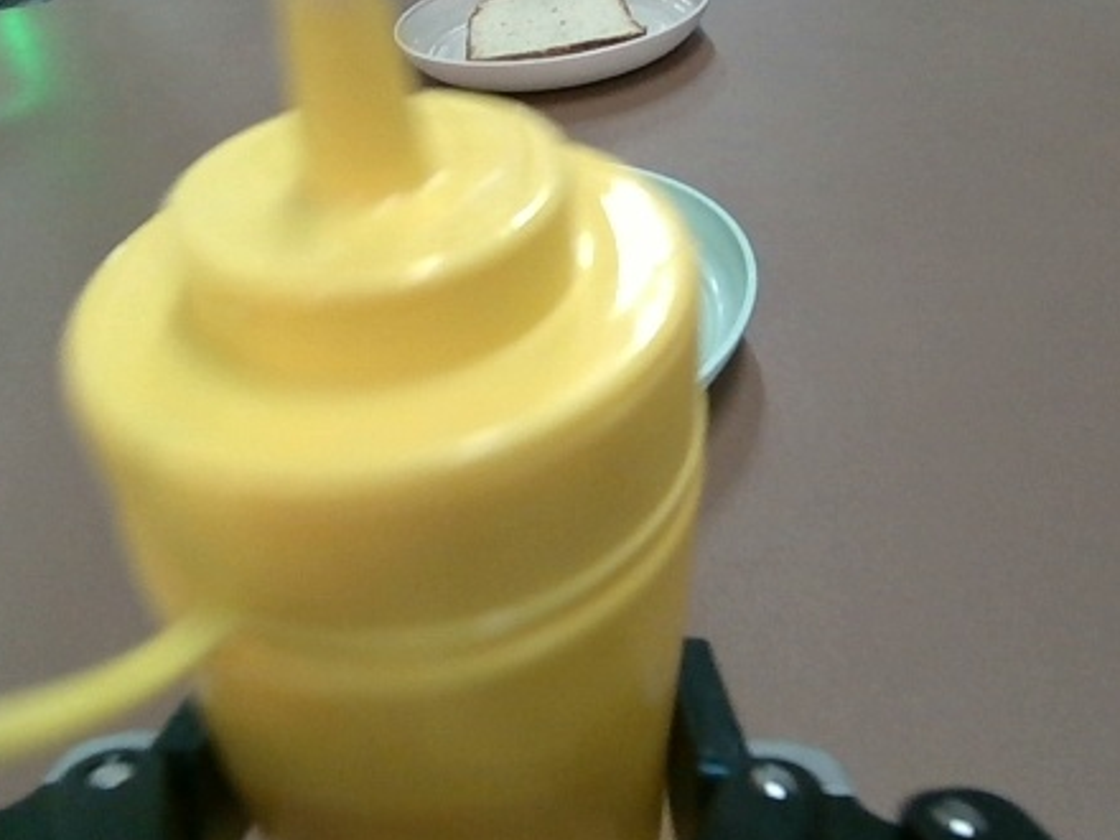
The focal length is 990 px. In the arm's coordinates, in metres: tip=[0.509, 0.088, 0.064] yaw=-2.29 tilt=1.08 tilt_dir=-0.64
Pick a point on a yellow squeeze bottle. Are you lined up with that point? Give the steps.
Yellow squeeze bottle: pixel (385, 385)
Where the gripper would land if it went straight down: (475, 683)
Gap right in the picture ≈ 0.012 m (as if seen from straight overhead; perspective puts the point's pixel left of the landing spot)
Gap up in the picture ≈ -0.036 m (as if seen from straight overhead; perspective puts the point's pixel above the landing spot)
Picture right, in the arm's axes = (cos(yaw), sin(yaw)) = (cos(-2.29), sin(-2.29)) = (-0.659, -0.752)
Picture up, in the arm's axes = (-sin(yaw), cos(yaw)) = (0.752, -0.659)
Move = gap right × picture right + gap up × picture up = 0.012 × (-0.659, -0.752) + (-0.036) × (0.752, -0.659) = (-0.035, 0.015) m
New position = tip + move = (0.509, 0.088) + (-0.035, 0.015) = (0.474, 0.103) m
Distance to move = √((-0.035)² + 0.015²) = 0.038 m
Lined up (within 0.02 m)? 0.038 ≥ 0.02, so no
